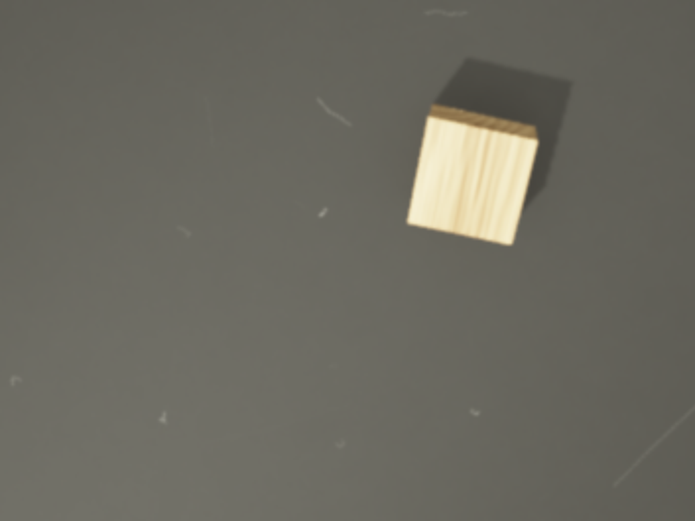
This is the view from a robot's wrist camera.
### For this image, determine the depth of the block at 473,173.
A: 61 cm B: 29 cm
B: 29 cm

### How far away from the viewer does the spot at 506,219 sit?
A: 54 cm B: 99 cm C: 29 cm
C: 29 cm

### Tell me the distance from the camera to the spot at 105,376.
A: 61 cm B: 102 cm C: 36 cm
C: 36 cm

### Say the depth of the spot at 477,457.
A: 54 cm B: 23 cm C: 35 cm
C: 35 cm

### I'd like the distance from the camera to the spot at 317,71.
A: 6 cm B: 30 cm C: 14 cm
B: 30 cm

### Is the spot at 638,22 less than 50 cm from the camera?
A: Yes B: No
A: Yes

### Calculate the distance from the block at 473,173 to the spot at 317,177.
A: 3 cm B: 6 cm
B: 6 cm

